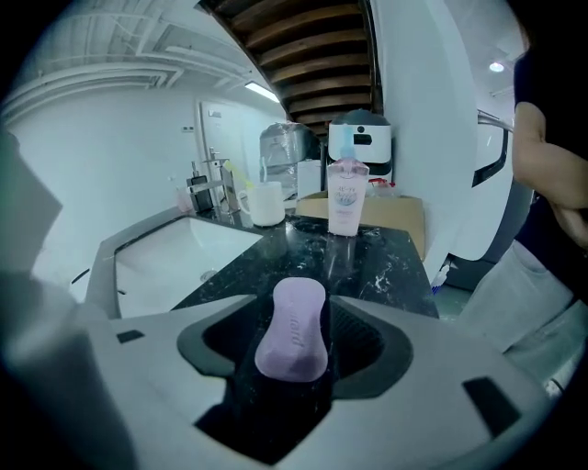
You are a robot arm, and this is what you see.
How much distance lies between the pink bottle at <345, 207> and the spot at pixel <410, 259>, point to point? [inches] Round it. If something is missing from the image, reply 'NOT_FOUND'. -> 6 inches.
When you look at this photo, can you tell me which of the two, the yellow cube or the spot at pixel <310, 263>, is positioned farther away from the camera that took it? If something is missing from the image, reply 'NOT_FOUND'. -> NOT_FOUND
